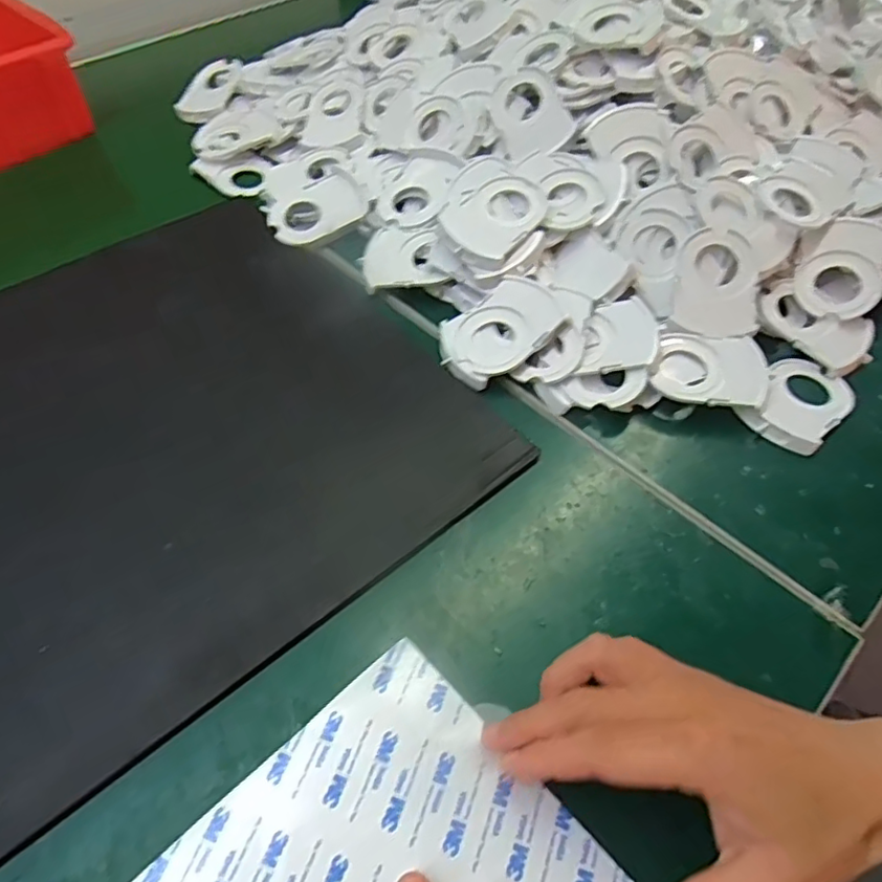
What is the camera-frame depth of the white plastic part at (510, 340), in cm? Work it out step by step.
Edges: (448, 368), (552, 294)
Actual size across the line of sight ≈ 8.7 cm
Size in the image = √((552 − 448)² + (368 − 294)²) = 128 px
Focal length ≈ 630 px
Distance from the camera = focal length × actual size / size in the image = 630 × 8.7 / 128 = 42.8 cm
